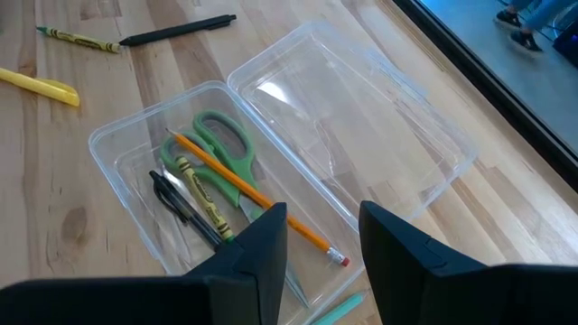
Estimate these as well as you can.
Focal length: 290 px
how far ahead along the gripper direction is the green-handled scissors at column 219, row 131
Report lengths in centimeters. 18.3 cm
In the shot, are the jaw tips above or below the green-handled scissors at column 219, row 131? Below
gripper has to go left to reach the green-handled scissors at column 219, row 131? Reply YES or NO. YES
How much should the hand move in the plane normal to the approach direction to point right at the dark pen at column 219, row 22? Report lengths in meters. Left 0.108 m and up 0.097 m
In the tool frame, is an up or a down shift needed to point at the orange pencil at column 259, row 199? Down
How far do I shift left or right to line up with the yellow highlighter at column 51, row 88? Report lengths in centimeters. Left 24.2 cm
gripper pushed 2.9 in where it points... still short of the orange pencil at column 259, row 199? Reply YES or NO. YES
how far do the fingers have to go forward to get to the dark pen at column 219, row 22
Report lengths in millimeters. 324 mm
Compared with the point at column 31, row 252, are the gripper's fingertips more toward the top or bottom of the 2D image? Top
